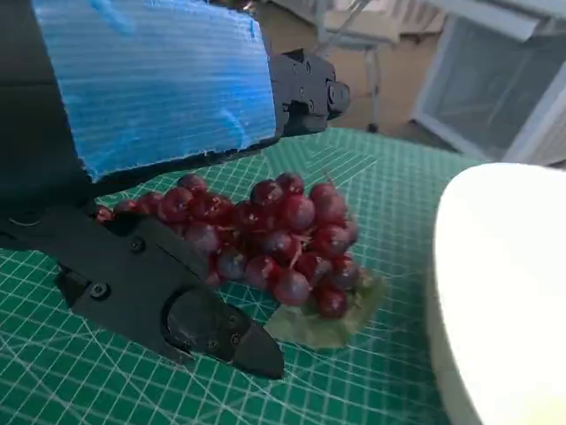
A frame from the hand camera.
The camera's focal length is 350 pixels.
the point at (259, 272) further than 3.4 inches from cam Yes.
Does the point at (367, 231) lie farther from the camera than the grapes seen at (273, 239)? Yes.
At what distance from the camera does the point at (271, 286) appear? 6.9 inches.
